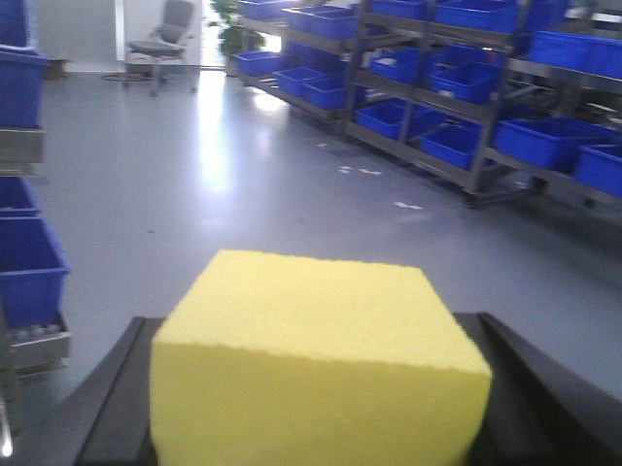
| dist the yellow foam block located at (316, 379) to the surface at (56, 294) | 5.0ft |
| additional distance the surface at (86, 155) beyond the surface at (611, 143) | 1.3ft |
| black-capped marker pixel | no black-capped marker in this image |
